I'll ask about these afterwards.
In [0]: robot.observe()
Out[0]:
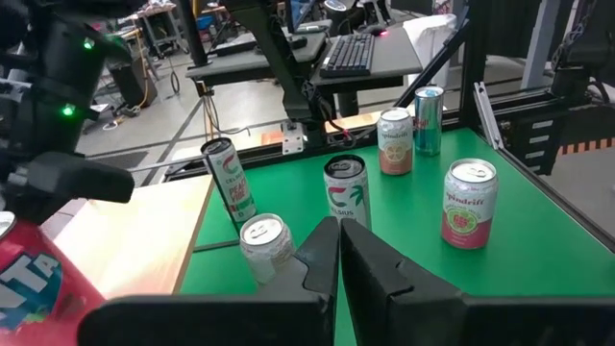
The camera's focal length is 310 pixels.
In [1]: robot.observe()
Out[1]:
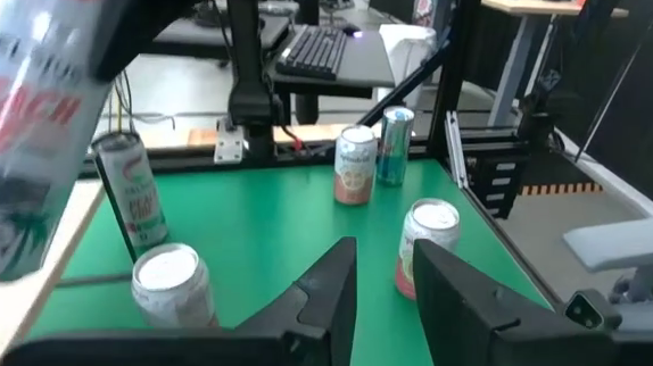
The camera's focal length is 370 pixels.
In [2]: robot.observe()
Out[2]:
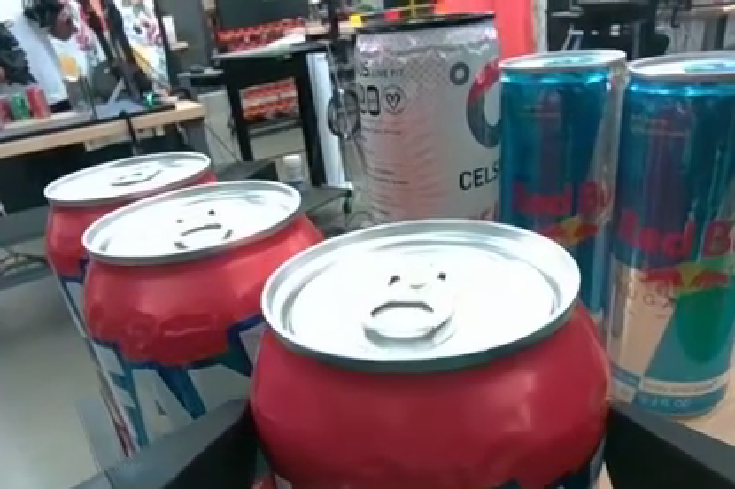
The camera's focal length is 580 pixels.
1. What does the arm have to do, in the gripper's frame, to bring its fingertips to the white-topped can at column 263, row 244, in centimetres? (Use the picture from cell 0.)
I'd say 6.6 centimeters to the left, 14.6 centimeters down and 22.0 centimeters forward.
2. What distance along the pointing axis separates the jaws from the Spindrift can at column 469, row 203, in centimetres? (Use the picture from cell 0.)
26.5 centimeters.
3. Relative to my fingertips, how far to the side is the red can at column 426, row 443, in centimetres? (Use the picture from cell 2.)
Maybe 0.4 centimeters to the left.
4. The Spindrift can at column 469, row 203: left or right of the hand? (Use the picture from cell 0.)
Pretty sure it's right.
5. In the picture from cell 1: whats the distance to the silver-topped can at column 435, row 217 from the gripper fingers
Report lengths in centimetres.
About 31.8 centimeters straight-line.
